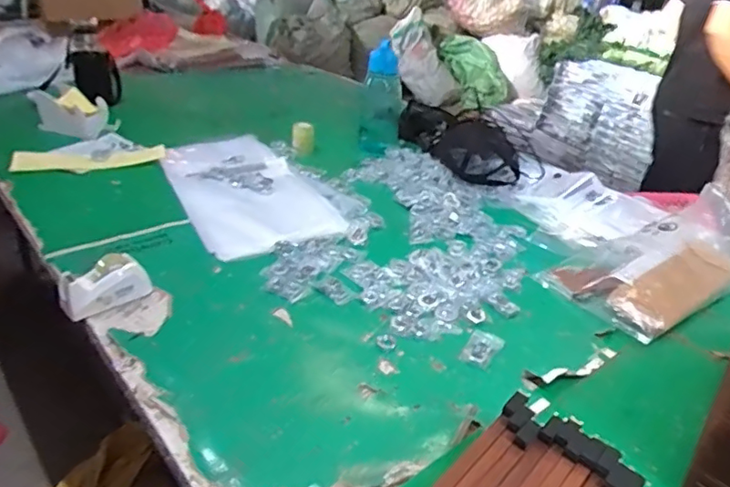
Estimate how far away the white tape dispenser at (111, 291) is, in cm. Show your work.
Endpoints: (60, 303), (146, 271)
Real span ≈ 13.5 cm
Span in the image = √((146 - 60)² + (303 - 271)²) = 92 px
Focal length ≈ 560 px
Distance = focal length · real span / span in the image = 560 · 13.5 / 92 = 82.2 cm
